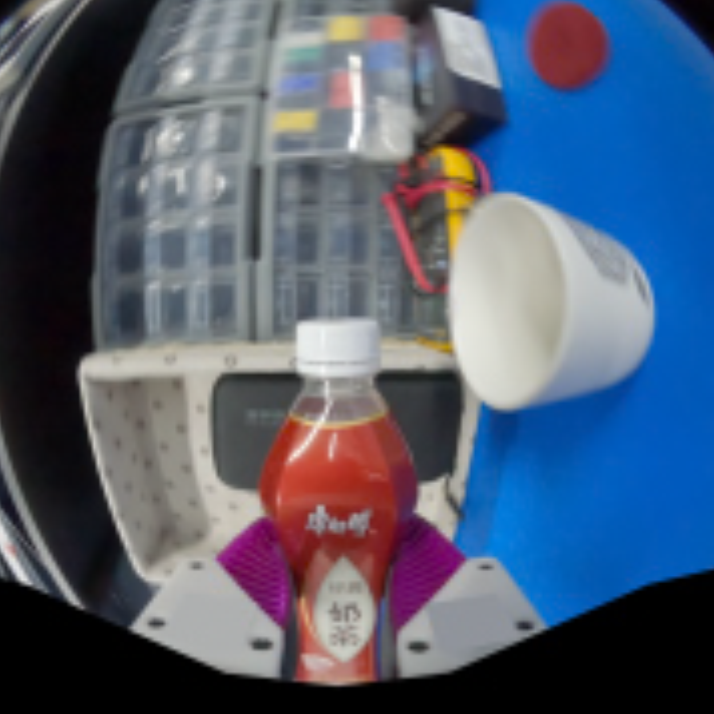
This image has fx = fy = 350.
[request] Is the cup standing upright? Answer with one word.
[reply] No
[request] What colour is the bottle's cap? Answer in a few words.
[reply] white
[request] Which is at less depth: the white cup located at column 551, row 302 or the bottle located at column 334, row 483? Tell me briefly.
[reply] The bottle is the nearer one.
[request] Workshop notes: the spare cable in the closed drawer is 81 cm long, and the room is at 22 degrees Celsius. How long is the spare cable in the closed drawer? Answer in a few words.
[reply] 81 cm
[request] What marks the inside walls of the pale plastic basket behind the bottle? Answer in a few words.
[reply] small round holes
